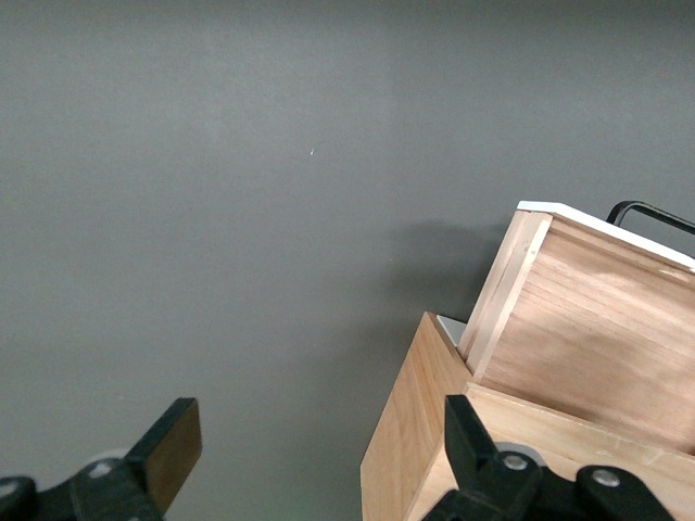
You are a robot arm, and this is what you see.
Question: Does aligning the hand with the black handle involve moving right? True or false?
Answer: True

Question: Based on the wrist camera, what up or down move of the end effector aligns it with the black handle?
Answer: Up by 9.7 cm

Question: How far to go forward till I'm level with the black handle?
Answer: 23.7 cm

